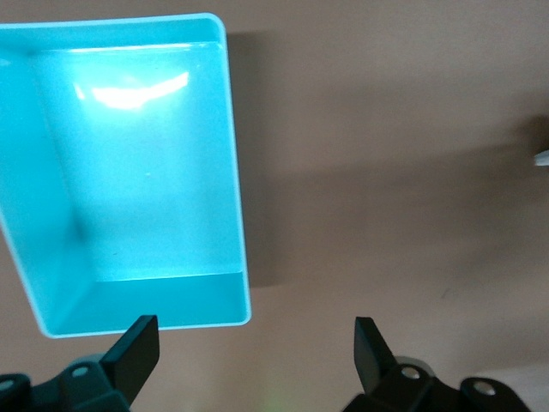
Input: When you look at this photo, can you tell me which of the two, the blue bin seen at (129, 172) or the spot at pixel (98, 345), is positioned farther away from the camera that took it?
Output: spot at pixel (98, 345)
Input: How far away does the spot at pixel (349, 96) sit from the point where this was shot? (in m) Digits only.
Output: 0.402
Input: How far from the camera would you say the spot at pixel (503, 106) is? (in m) Digits only.
Output: 0.416
